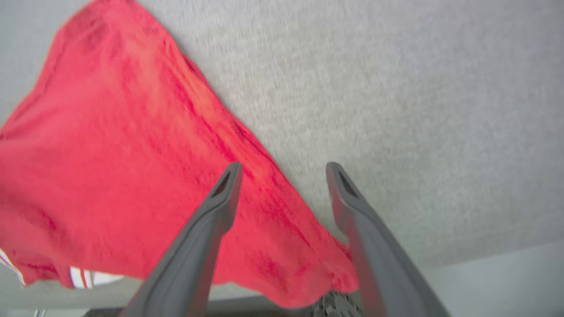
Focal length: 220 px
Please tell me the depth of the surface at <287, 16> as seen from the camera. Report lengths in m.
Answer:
Roughly 0.143 metres.
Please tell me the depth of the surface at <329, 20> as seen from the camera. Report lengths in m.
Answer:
Roughly 0.135 metres.
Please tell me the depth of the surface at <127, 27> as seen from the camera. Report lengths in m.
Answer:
Roughly 0.169 metres.
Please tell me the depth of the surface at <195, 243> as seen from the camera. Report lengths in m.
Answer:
Roughly 0.069 metres.
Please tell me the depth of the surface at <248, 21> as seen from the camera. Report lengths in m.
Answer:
Roughly 0.147 metres.
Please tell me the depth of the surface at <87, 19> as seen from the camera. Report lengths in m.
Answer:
Roughly 0.176 metres.
